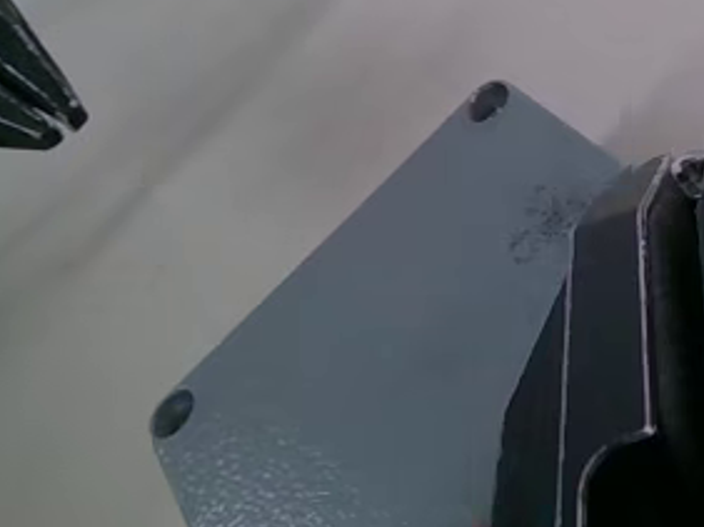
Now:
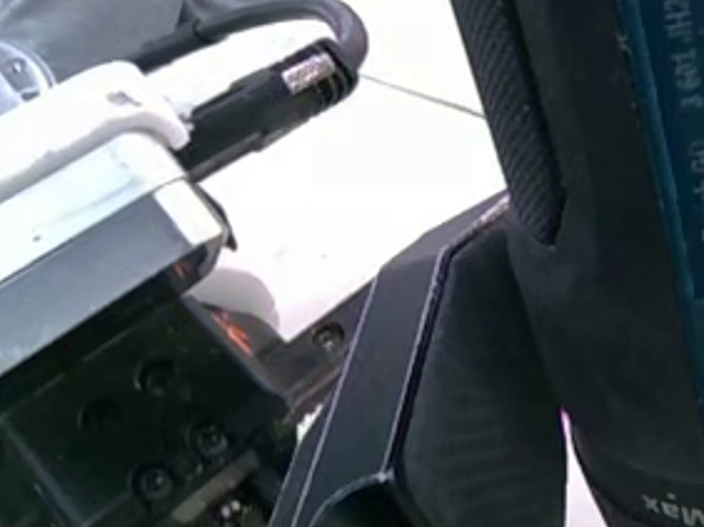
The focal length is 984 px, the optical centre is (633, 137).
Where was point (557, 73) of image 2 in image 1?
moved
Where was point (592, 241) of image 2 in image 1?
moved
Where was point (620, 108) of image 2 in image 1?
moved
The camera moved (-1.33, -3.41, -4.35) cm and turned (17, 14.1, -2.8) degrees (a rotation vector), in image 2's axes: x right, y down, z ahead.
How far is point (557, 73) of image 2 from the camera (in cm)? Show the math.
Same point in image 1: it moved, so can't triangulate
Depth by eye ≈ 6.5 cm
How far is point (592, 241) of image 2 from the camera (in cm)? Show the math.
Same point in image 1: it moved, so can't triangulate
Depth by eye ≈ 7.2 cm
